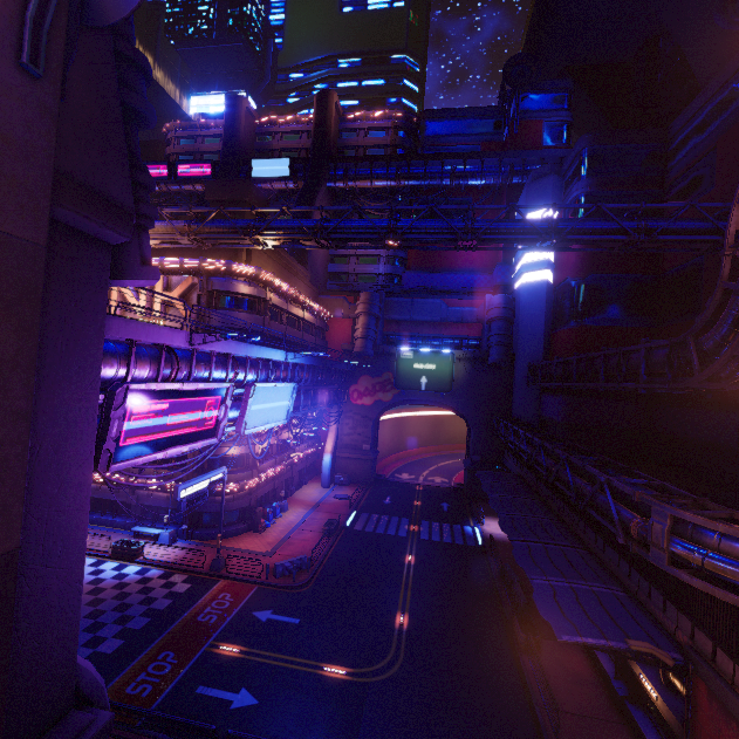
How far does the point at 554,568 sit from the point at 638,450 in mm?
26181

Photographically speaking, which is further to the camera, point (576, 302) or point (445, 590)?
point (576, 302)

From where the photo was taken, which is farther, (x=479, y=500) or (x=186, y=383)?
(x=479, y=500)

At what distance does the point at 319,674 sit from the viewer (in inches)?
718

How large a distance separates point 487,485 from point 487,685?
634 inches

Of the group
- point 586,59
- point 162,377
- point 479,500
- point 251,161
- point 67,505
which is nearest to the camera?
point 67,505

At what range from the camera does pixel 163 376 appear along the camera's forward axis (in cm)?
1536

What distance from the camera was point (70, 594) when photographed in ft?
33.6

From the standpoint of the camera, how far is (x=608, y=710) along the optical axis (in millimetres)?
17034

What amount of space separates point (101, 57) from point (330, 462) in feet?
140

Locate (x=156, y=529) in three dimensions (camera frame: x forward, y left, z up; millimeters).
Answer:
(30627, 17373, -13056)

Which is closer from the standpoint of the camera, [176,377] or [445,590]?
[176,377]

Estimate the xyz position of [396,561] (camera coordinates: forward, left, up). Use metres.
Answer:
(29.99, -2.16, -15.32)

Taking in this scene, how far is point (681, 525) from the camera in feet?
43.4

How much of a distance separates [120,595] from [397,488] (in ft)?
108

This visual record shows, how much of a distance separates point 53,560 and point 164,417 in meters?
5.99

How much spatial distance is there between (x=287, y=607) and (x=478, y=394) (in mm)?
33659

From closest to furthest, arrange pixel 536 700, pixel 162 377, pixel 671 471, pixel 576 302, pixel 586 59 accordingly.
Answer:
pixel 162 377
pixel 536 700
pixel 671 471
pixel 576 302
pixel 586 59

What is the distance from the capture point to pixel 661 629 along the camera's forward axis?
1409 cm

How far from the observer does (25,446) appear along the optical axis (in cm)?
771

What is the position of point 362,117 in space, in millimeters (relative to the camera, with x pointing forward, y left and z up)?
(62055, 1147, 41819)

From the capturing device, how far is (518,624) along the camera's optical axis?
21.4m

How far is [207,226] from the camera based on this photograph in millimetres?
27074
